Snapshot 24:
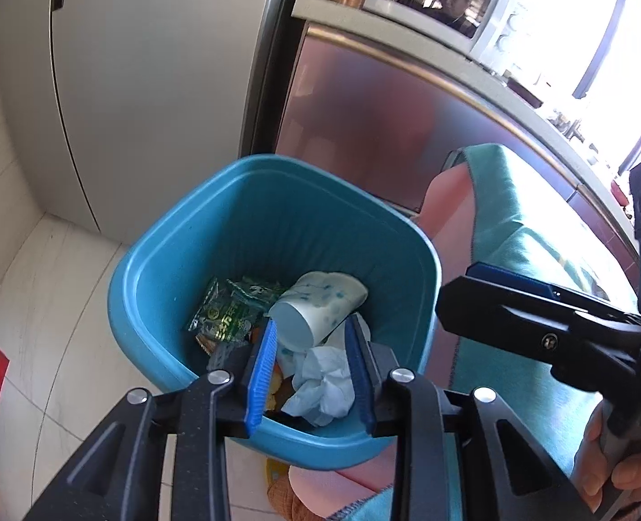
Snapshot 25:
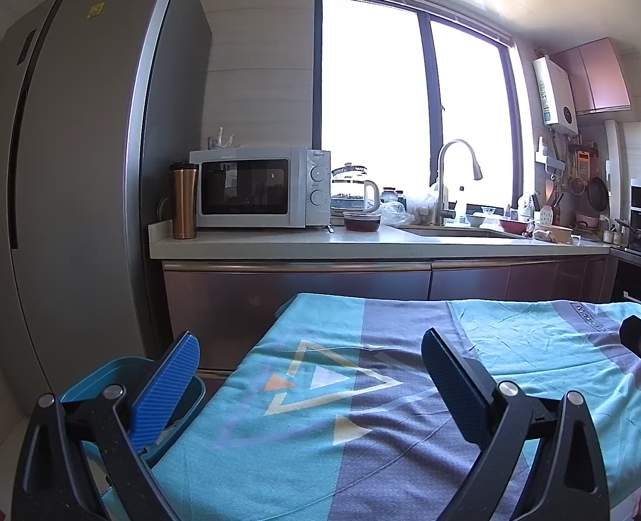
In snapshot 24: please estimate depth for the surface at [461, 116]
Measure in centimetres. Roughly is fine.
Around 43 centimeters.
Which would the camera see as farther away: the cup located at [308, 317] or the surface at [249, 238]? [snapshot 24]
The surface at [249, 238].
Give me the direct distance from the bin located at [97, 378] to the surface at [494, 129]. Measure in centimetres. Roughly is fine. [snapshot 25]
Around 214 centimeters.
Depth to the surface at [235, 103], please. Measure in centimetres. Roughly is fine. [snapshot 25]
Around 105 centimeters.
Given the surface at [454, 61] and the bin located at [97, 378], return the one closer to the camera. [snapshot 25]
The bin located at [97, 378].
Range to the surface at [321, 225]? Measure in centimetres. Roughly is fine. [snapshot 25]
Around 88 centimeters.
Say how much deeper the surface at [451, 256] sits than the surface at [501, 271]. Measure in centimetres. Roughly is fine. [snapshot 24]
Around 20 centimeters.
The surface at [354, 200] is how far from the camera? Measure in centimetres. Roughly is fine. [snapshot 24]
Around 23 centimeters.
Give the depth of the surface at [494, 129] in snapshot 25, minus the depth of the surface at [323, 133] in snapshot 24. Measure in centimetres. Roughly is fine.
90 centimeters.
